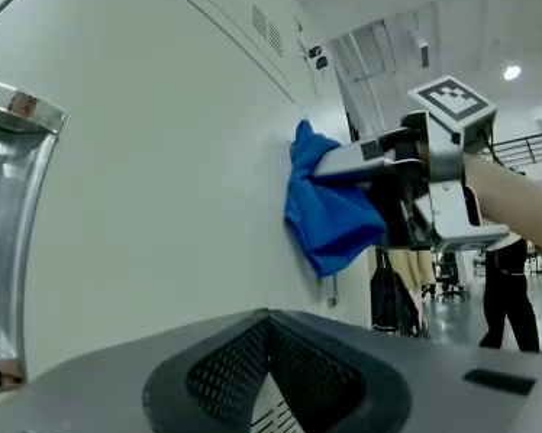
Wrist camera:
Query: Judging by depth only, is the surface at 400,45 nearer to the viewer than the surface at 147,254? True or false?
Result: false
Query: Which sits further from the lens, the surface at 234,187 or the surface at 177,146?
Result: the surface at 234,187
Query: Okay, the surface at 305,287 versus the surface at 387,67: which one's closer to the camera?
Result: the surface at 305,287
Query: Depth to the surface at 202,303, please. I need it in mm.
Result: ~111mm
Query: How far are the surface at 305,287 and the surface at 387,67 from each other? I need it in mm.
Result: ~5601mm
Query: How far is the surface at 400,45 to the surface at 147,254? I need it in mm.
Result: ~5554mm
